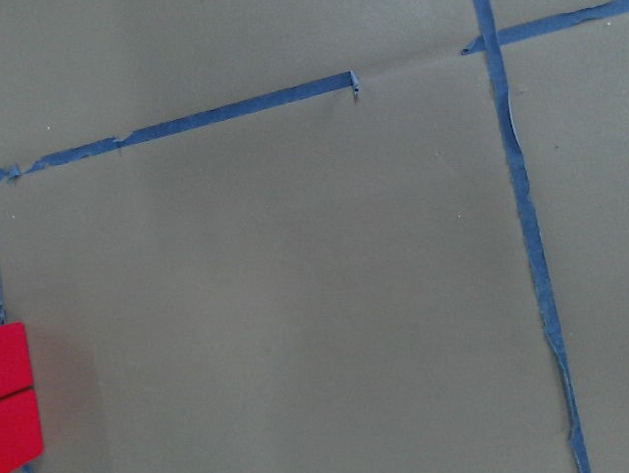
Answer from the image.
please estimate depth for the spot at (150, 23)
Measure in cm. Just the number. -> 34.6
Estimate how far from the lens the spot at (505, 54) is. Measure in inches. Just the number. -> 11.8
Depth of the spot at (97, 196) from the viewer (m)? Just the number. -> 0.353
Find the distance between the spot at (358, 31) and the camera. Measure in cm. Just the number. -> 31.7
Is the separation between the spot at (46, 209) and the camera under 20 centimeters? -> nope
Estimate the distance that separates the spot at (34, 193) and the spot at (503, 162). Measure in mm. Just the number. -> 348
